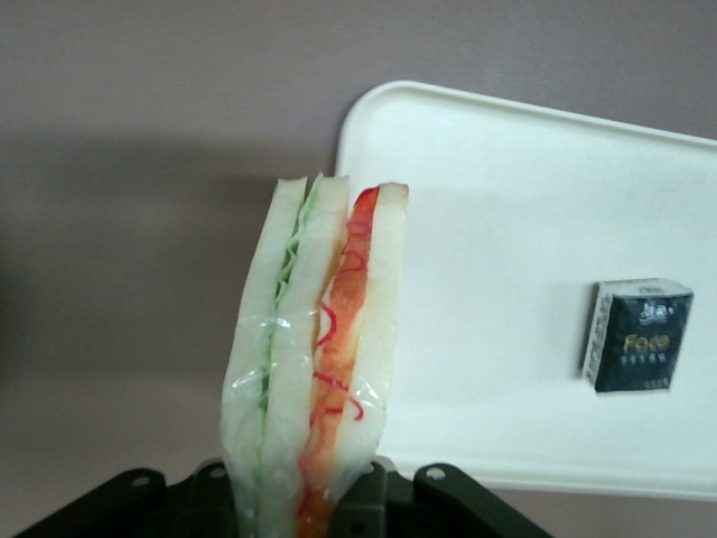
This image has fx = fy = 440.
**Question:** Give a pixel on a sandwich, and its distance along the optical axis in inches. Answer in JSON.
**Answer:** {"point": [315, 359], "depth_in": 4.5}

